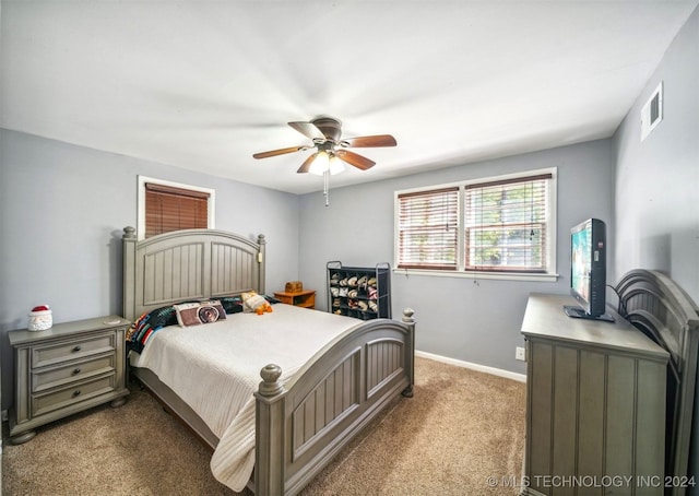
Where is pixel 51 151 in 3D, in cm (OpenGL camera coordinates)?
(-269, 87, -246)

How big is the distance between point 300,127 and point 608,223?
279 centimetres

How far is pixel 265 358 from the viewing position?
6.25ft

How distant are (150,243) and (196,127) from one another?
1.46 metres

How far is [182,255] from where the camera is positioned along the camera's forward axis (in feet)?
10.5

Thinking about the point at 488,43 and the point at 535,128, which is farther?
the point at 535,128

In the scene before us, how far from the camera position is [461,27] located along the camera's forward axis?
1.26m

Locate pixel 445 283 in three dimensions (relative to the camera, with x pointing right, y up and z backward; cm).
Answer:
(116, -43, -331)

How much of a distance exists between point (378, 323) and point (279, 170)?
90.5 inches

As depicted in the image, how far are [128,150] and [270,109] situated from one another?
72.5 inches

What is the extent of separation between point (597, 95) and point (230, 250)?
3.90 meters

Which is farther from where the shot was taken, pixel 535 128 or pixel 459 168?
pixel 459 168

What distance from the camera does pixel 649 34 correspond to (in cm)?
130

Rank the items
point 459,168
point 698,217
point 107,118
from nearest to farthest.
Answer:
point 698,217 → point 107,118 → point 459,168

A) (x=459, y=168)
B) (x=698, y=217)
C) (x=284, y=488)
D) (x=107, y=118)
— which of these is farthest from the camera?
(x=459, y=168)

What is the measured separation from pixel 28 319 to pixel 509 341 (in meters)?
4.40

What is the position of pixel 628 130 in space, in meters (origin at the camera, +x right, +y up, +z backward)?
(2.05, 0.86, -2.00)

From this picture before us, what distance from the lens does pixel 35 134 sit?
7.79 ft

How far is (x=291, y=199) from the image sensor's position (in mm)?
4699

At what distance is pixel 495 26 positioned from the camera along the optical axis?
1254 millimetres

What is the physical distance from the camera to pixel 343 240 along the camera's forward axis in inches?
168

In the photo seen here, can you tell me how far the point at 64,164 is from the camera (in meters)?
2.52

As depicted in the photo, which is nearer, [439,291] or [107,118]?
[107,118]
